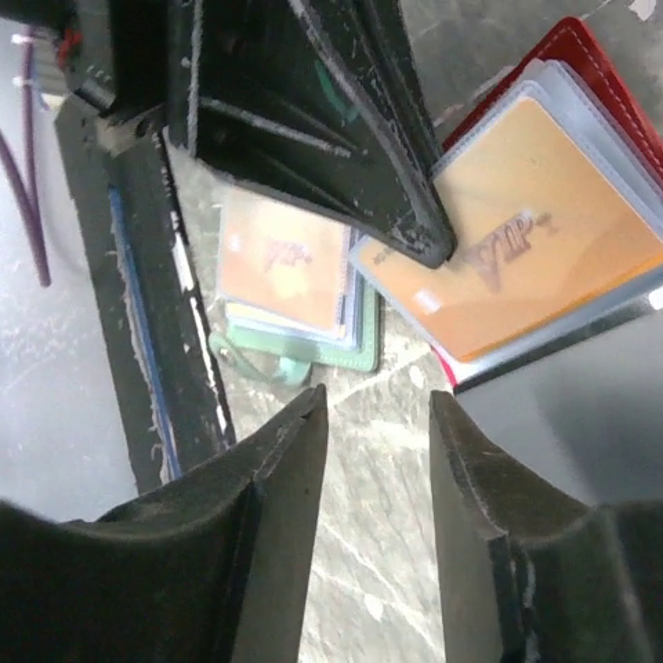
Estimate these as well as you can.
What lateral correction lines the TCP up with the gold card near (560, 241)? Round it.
right by 2 inches
